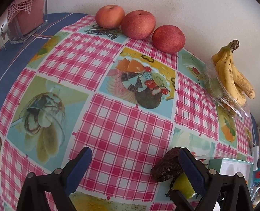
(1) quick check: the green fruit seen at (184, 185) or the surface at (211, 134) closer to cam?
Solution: The green fruit seen at (184, 185)
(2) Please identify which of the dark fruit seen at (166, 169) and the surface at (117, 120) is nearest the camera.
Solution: The dark fruit seen at (166, 169)
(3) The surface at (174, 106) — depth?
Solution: Approximately 17.1cm
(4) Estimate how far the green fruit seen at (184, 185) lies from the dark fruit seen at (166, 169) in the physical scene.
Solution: Approximately 3.4cm
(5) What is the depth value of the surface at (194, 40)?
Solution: Approximately 24.7cm
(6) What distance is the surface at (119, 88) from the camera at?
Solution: Approximately 15.8cm
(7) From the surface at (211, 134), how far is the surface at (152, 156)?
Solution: Approximately 13.4cm
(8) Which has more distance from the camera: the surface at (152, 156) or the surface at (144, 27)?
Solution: The surface at (144, 27)
